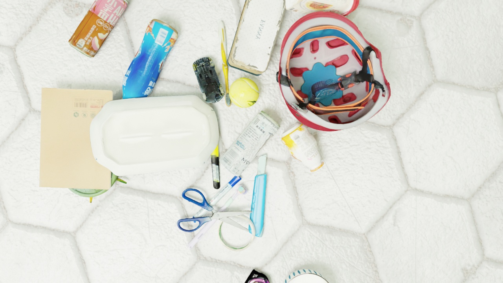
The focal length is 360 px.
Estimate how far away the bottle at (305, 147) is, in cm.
79.2
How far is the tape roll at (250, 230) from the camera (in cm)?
81.1
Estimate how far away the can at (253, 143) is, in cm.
79.1
